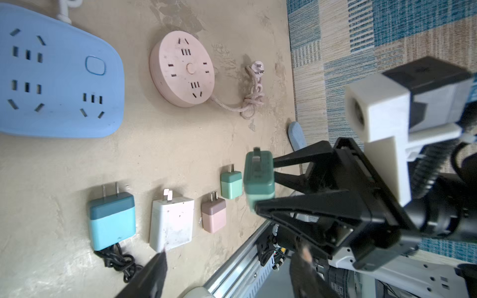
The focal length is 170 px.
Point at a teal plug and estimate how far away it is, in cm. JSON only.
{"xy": [231, 178], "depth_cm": 32.1}
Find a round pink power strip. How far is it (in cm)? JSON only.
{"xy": [181, 67], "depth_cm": 23.9}
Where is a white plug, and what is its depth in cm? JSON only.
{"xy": [257, 67], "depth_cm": 40.7}
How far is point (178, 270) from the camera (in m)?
0.27
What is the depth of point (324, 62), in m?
0.60
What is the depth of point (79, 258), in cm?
17.7
